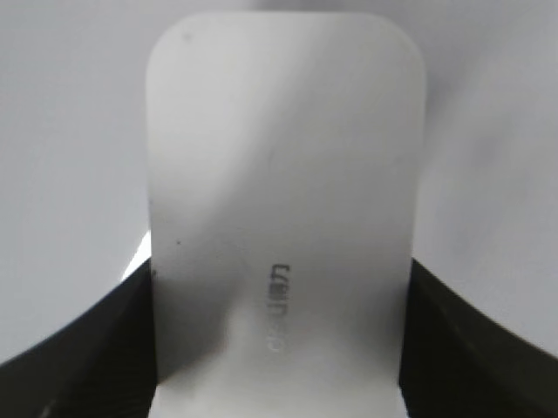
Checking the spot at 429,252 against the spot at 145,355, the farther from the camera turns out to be the spot at 429,252.
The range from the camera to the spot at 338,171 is 9.7 cm.
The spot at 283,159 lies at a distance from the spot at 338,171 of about 1.3 cm.
